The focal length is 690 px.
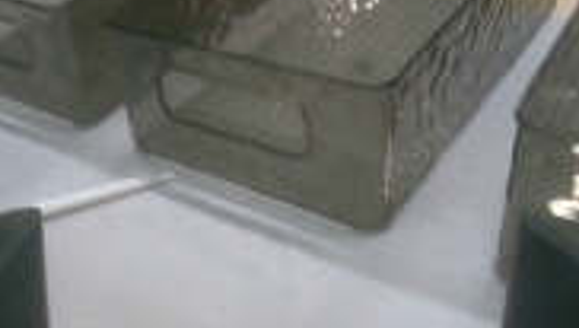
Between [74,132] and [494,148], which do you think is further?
[74,132]

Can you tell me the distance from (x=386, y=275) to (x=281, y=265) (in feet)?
0.147

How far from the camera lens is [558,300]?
94 mm

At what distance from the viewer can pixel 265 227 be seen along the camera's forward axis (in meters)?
0.323

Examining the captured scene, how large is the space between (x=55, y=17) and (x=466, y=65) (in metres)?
0.209

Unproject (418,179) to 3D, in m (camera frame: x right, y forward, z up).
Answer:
(0.059, 0.334, -0.008)

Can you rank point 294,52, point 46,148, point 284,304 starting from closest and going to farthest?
point 284,304 < point 46,148 < point 294,52

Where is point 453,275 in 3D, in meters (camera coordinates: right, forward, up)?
(0.067, 0.294, -0.047)

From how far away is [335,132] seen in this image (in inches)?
11.44

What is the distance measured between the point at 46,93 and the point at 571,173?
28.8cm

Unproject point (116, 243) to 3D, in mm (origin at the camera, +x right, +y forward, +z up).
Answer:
(-82, 320, -38)

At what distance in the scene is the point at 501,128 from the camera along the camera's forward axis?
14.76 inches

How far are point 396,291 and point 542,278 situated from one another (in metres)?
0.196

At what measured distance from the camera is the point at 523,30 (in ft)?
1.384

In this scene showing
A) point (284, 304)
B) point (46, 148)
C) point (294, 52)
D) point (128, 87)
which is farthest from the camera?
point (294, 52)

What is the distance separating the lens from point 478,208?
1.072 feet

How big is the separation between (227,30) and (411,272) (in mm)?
202

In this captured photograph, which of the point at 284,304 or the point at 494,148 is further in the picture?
the point at 494,148

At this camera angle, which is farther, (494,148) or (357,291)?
(494,148)

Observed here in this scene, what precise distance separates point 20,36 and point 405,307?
259 millimetres

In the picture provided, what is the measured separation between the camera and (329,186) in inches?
12.21

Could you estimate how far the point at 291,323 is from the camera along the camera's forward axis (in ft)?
0.910

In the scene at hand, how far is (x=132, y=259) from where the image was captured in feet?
1.016
